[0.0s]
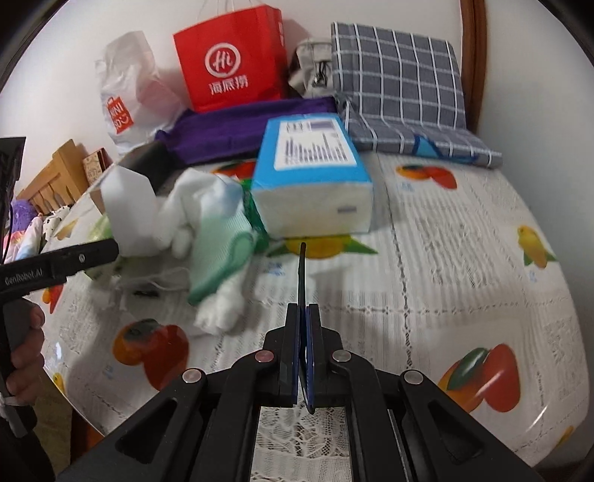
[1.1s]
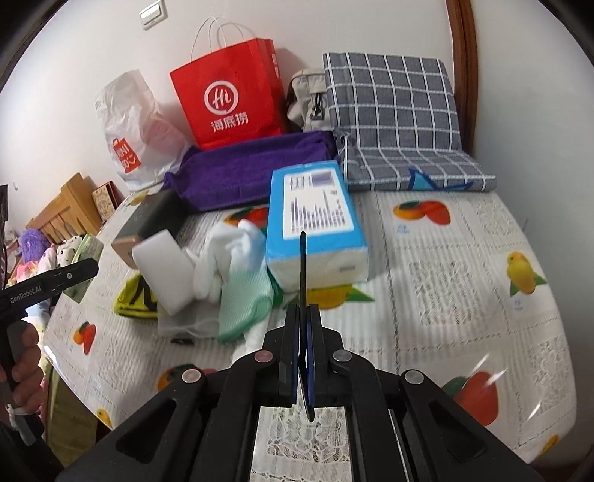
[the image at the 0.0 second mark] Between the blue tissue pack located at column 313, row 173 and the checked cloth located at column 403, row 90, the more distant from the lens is the checked cloth.
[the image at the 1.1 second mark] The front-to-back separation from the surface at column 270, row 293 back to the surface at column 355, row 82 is 14.5 centimeters.
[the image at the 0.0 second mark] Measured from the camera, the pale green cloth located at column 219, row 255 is 16.6 centimeters away.
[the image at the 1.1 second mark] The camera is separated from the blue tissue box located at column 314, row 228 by 20.9 centimeters.
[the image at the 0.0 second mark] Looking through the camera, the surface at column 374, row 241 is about 18.7 centimeters away.
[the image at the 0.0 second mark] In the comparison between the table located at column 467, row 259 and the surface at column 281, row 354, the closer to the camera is the surface at column 281, row 354.
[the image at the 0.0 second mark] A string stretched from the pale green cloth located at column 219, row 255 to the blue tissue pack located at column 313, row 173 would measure 9.2 centimeters.
